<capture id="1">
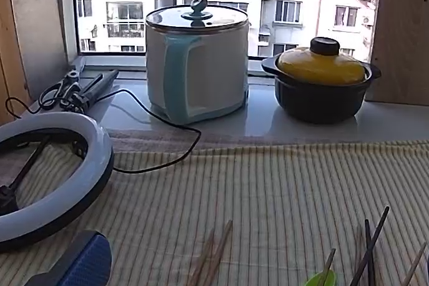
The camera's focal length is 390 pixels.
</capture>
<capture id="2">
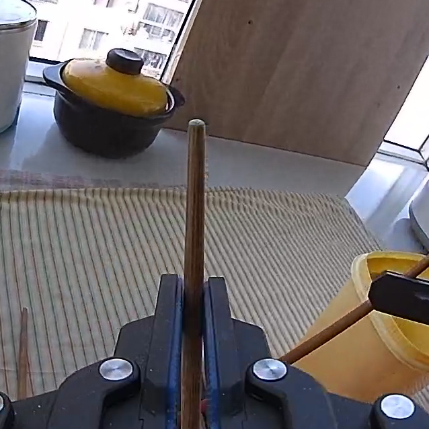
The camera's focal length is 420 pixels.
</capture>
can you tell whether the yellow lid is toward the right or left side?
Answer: left
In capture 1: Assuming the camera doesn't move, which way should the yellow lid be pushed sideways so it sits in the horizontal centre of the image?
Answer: left
